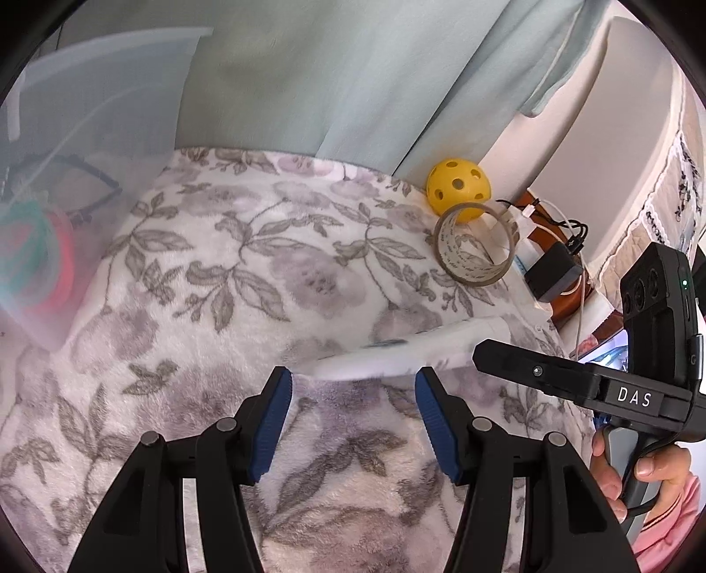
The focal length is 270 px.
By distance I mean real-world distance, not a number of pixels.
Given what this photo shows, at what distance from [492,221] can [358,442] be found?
1.133ft

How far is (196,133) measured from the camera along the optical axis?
0.23 metres

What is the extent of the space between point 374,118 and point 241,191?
16.5 centimetres

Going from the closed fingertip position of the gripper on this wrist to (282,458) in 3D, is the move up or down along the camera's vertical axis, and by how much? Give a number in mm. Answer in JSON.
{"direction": "down", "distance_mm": 45}

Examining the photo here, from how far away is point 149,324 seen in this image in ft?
0.43

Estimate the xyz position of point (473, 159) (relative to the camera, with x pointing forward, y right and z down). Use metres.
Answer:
(0.337, 0.181, -0.213)

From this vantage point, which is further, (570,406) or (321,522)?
(570,406)

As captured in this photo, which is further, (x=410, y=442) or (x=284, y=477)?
(x=410, y=442)

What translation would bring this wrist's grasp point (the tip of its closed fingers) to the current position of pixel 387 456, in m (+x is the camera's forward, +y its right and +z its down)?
(0.005, 0.020, 0.054)

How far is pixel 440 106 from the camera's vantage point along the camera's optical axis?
25.0 centimetres

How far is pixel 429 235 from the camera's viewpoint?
0.30m

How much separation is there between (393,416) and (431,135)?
31.2 centimetres

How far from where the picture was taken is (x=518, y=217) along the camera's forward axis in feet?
0.89

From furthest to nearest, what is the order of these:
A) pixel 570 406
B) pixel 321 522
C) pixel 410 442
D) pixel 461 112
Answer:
pixel 461 112
pixel 570 406
pixel 410 442
pixel 321 522

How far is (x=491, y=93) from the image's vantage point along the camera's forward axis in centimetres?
21.9

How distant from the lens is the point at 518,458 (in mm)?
61

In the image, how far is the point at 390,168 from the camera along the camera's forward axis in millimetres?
322

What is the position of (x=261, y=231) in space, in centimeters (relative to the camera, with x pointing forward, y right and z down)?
(21.1, -7.5, -5.9)

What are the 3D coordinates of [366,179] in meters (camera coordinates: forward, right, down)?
(0.318, 0.019, -0.155)

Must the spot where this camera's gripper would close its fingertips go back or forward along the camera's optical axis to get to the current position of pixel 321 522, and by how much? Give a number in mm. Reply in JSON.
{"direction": "back", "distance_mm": 28}

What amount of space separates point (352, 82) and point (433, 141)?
0.13 m

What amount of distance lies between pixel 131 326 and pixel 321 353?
0.12 meters

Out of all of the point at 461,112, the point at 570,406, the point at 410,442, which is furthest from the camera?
the point at 461,112

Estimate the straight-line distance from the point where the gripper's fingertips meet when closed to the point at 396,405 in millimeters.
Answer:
49

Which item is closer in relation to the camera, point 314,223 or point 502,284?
point 314,223

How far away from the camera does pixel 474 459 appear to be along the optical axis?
2.49 inches

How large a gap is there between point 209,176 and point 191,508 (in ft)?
0.94
